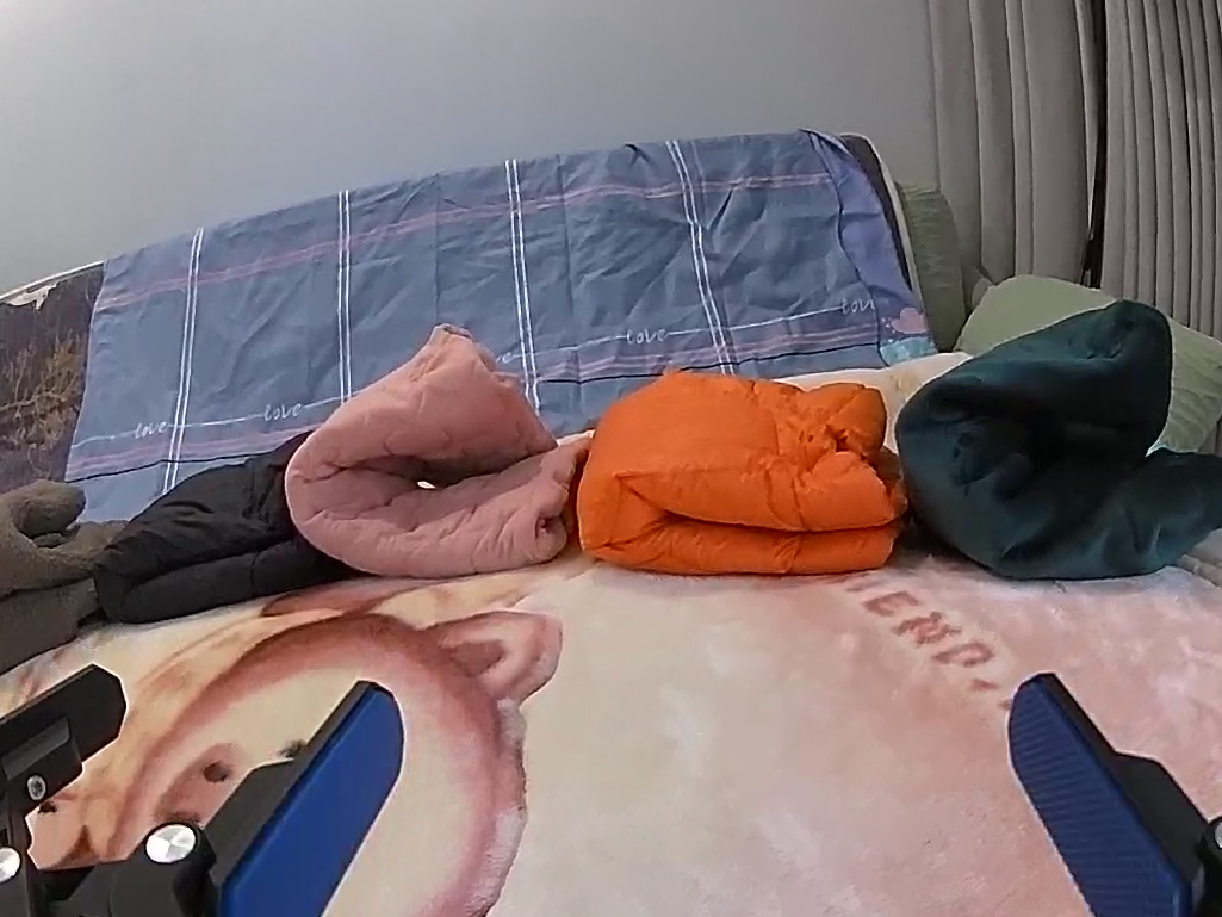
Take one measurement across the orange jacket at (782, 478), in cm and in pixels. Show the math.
Real span ≈ 21.5 cm
Endpoints: (584, 466), (903, 486)
Span in pixels = √((903 − 584)² + (486 − 466)²) = 320 px
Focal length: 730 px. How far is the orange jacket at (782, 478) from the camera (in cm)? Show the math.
Distance = focal length × real span / span in pixels = 730 × 21.5 / 320 = 49.0 cm
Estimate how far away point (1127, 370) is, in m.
0.438
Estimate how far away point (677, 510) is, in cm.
46.5
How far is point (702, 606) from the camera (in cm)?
43.2
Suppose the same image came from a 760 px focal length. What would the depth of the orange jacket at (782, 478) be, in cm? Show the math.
Distance = focal length × real span / span in pixels = 760 × 21.5 / 320 = 51.1 cm
